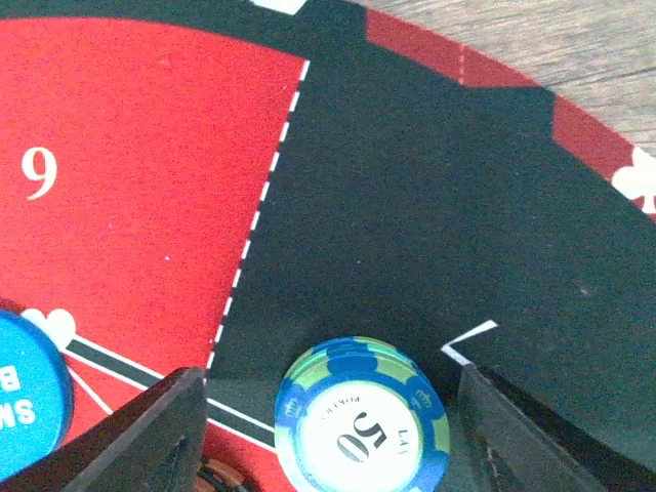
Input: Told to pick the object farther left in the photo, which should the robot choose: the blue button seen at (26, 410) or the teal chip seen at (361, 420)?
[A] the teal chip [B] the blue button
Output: [B]
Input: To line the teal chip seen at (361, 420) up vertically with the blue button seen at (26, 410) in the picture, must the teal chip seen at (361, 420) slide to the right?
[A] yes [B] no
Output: [B]
